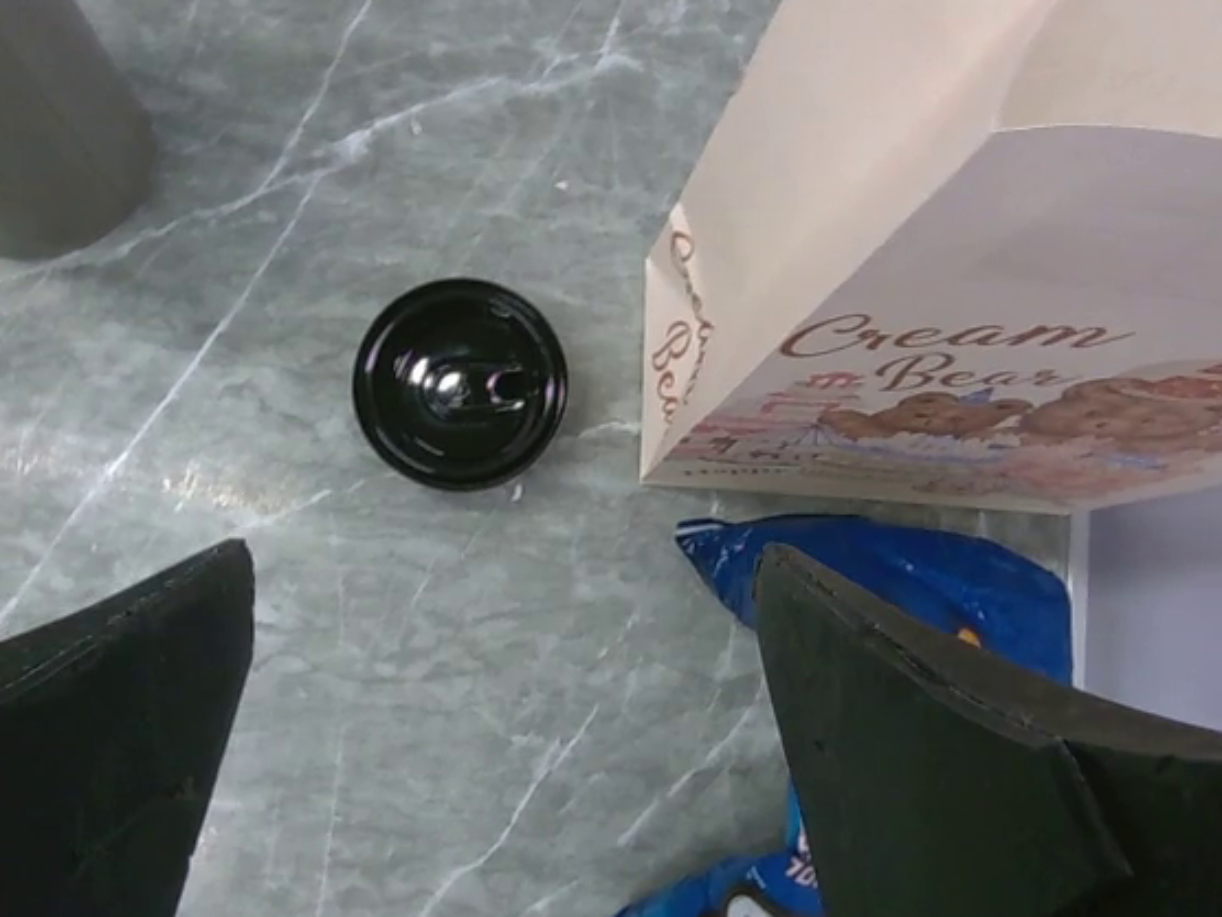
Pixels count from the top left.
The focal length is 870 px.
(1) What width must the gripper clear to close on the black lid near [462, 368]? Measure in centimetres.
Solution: Around 8.8 cm across.
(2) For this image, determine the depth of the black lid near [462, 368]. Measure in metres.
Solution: 0.379 m.
